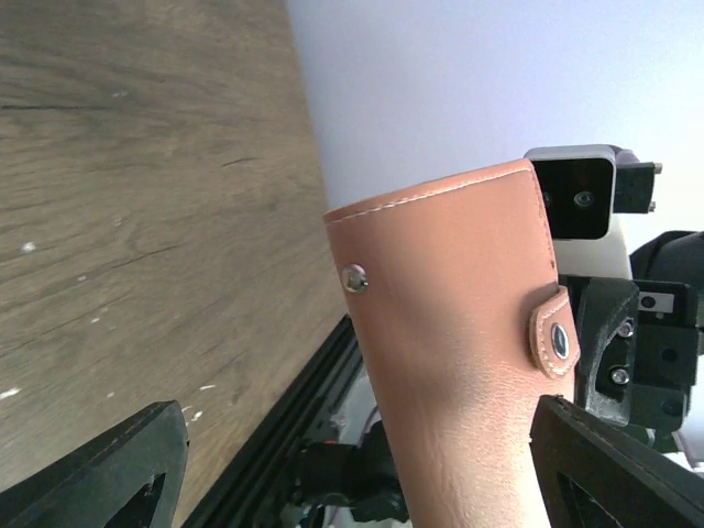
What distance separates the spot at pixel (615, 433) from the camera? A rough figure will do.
Maybe 3 in.
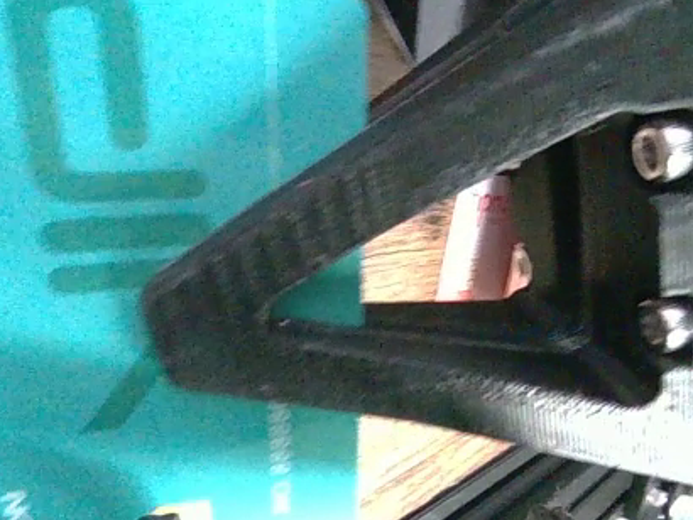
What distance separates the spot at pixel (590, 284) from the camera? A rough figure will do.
Maybe 4 in.
